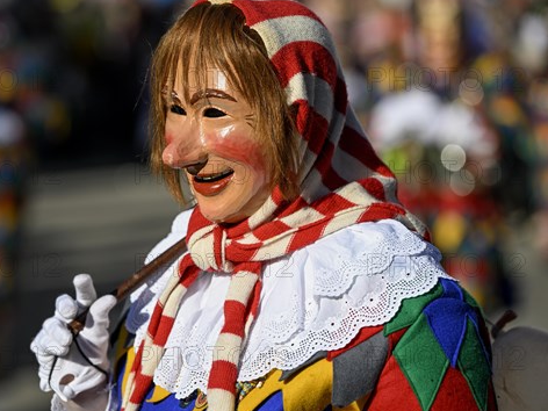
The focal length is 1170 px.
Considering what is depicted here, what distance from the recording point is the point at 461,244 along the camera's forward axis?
5274 mm

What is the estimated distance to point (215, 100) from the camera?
2.01m

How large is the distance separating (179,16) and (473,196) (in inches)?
133

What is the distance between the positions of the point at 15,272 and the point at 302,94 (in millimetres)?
4827

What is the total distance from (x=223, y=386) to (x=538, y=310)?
18.3ft

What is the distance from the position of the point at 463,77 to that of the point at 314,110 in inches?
147

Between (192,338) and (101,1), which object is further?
(101,1)

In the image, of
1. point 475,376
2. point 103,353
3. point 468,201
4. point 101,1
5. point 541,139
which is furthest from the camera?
point 101,1

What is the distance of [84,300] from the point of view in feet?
7.27

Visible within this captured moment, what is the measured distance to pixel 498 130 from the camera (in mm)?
5967

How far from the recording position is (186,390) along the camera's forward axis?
2033 millimetres

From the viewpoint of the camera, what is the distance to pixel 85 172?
46.3 feet

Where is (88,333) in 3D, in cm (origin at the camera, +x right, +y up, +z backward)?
(-35, -24, -221)

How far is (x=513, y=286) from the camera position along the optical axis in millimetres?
5542

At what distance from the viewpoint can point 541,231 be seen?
9.04 m

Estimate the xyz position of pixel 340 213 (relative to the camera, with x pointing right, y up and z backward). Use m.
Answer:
(0.11, -0.01, -2.02)

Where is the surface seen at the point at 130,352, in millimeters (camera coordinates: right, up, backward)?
(-276, -282, -2255)

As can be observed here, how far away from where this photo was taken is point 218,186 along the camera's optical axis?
6.65 feet

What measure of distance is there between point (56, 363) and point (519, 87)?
17.5 ft

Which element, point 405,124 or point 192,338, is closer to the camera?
point 192,338

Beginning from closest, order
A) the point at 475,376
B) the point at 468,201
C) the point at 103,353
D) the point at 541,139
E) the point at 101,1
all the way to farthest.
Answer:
the point at 475,376 → the point at 103,353 → the point at 468,201 → the point at 541,139 → the point at 101,1

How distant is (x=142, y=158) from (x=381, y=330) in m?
0.80

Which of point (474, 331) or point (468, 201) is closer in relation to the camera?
point (474, 331)
